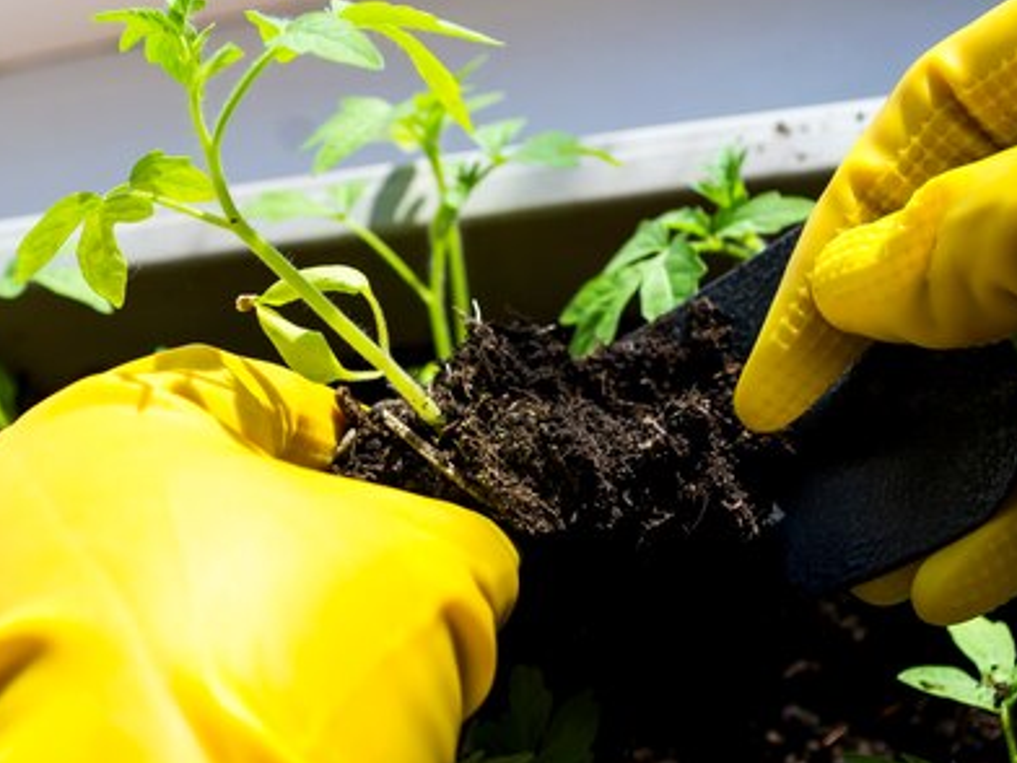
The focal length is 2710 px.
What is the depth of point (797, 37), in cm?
68.5
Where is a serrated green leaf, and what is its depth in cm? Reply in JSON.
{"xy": [408, 22], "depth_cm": 46.1}
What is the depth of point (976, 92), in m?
0.468
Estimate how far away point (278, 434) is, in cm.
49.2
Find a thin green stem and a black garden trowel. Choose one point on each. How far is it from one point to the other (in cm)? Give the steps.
Thin green stem: pixel (286, 263), depth: about 48.6 cm
Black garden trowel: pixel (885, 445), depth: about 49.1 cm
Offset in the image plane: about 11.3 cm
Depth offset = 49.1 - 48.6 = 0.5 cm
Straight-line distance = sqrt(offset in the image plane^2 + depth offset^2) = sqrt(11.3^2 + 0.5^2) = 11.3 cm
